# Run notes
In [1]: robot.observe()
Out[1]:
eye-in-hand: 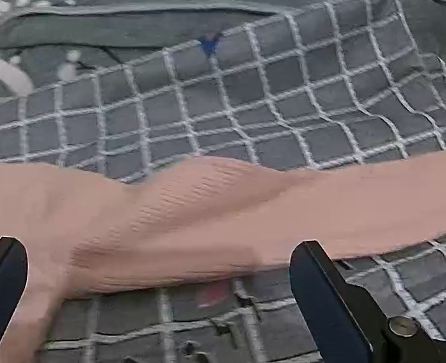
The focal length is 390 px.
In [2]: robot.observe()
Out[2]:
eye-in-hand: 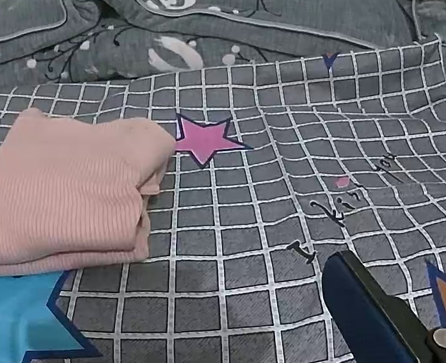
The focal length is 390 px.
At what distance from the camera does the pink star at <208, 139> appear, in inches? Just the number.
21.4
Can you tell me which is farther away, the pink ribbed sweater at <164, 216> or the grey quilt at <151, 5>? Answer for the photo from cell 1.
grey quilt
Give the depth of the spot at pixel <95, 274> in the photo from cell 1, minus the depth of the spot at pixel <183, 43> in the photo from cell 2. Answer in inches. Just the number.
-16.7
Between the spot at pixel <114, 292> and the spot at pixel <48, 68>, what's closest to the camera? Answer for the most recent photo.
spot at pixel <114, 292>
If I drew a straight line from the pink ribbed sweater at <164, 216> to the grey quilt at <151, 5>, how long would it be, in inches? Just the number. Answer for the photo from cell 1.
10.4
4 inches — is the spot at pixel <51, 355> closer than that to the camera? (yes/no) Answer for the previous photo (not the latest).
no
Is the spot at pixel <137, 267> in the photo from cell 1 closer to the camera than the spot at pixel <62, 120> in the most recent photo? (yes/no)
yes
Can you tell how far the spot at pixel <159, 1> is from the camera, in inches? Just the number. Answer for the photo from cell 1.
15.5
